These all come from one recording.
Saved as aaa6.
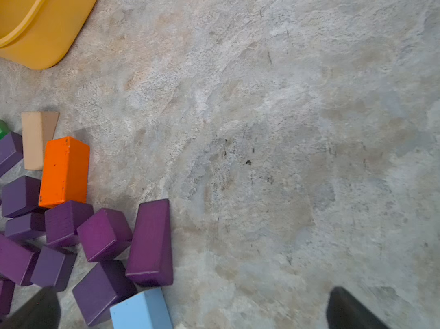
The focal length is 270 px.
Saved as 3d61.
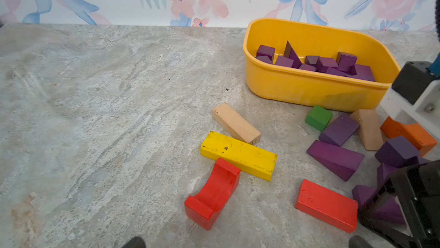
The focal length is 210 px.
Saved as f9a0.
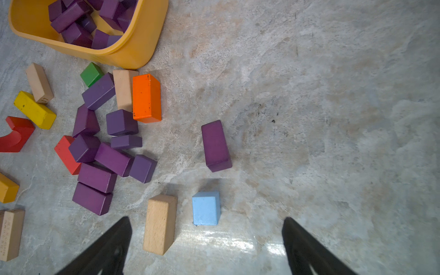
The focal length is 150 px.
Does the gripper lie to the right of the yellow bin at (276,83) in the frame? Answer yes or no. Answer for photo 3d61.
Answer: No
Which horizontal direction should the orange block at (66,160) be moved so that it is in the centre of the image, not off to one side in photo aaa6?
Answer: right
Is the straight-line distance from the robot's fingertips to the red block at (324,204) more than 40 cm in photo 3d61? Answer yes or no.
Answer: No
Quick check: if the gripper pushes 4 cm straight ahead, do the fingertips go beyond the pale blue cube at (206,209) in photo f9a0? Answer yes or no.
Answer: No
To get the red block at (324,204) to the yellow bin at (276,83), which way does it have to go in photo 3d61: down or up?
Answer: up
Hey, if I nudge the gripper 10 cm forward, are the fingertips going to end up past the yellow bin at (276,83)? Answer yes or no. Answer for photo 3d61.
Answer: No
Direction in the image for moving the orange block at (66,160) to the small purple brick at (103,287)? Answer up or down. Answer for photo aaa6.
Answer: down
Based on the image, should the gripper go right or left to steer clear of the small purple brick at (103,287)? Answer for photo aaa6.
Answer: right
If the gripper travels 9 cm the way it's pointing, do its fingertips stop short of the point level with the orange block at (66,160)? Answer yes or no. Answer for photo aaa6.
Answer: Yes
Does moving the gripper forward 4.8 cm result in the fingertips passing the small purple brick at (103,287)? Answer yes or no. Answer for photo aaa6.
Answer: No
